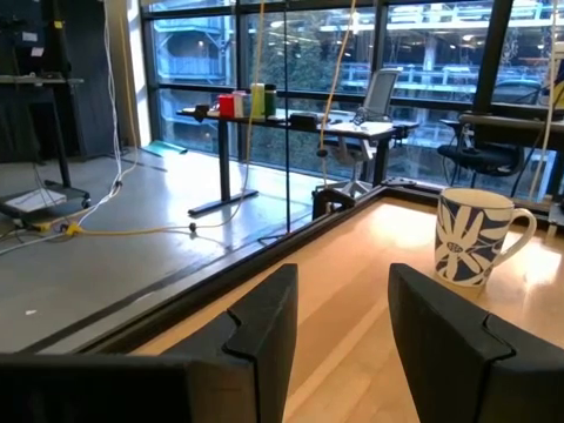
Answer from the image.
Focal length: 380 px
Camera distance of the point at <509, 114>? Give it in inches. It's roughly 41.4 in from the lens.
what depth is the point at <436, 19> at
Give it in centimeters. Roughly 290.6 cm from the viewpoint.
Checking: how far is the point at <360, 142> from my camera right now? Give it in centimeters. About 234.8 cm from the camera.
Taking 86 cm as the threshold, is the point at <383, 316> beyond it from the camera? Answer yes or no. No.
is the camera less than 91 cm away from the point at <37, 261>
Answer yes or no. No.
